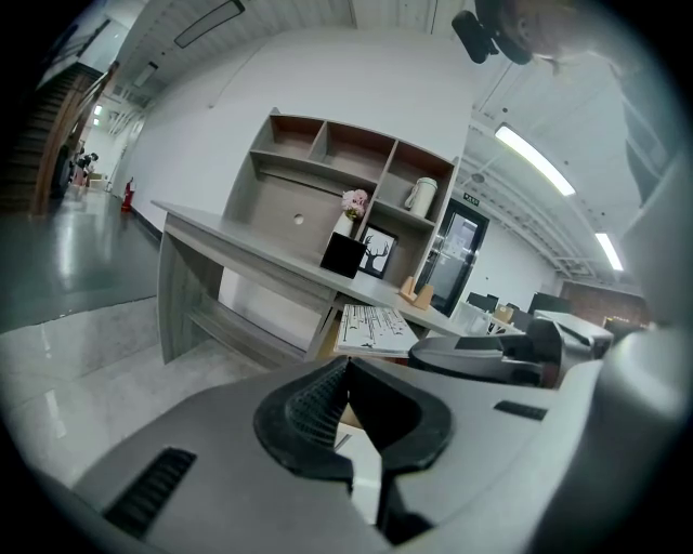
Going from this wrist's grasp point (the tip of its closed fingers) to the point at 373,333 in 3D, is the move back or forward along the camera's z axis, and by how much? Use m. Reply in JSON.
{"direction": "forward", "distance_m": 0.065}

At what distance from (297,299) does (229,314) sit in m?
0.546

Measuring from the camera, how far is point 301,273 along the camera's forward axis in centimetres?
28.1

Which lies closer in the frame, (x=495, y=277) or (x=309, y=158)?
(x=309, y=158)

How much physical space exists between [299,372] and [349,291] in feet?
0.657

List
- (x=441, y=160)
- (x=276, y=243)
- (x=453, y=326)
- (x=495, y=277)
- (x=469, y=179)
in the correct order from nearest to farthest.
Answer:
(x=453, y=326) < (x=276, y=243) < (x=441, y=160) < (x=469, y=179) < (x=495, y=277)

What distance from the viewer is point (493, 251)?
2.810 m

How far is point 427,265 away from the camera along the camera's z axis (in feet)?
10.480

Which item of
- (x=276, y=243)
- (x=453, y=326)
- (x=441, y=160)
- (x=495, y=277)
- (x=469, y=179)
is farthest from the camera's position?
(x=495, y=277)

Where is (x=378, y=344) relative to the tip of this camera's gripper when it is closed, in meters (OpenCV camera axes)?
(0.025, 0.014, 0.043)

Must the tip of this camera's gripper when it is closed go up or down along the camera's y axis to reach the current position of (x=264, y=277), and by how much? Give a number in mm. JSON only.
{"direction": "up", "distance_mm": 51}

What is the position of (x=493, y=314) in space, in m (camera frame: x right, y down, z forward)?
(2.338, 0.598, 2.013)

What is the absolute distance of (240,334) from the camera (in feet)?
1.990

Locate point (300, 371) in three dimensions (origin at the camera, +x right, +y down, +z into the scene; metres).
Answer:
(-0.025, 0.053, 0.082)

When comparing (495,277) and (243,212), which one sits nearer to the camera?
(243,212)

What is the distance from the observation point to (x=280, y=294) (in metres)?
0.337

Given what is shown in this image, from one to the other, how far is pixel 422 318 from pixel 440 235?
11.433ft

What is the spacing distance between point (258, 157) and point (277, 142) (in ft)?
0.527

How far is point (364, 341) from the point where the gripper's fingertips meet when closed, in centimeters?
5.1

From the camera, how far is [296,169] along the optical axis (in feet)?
2.171

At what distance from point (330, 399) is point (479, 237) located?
13.696ft

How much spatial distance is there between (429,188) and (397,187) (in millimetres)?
143

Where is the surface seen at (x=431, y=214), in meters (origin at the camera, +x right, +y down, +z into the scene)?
(0.357, -0.255, 0.602)

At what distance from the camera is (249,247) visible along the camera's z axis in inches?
11.22

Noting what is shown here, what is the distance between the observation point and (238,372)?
0.684 metres

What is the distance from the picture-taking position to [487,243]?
2823 mm

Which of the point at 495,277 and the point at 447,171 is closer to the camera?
the point at 447,171
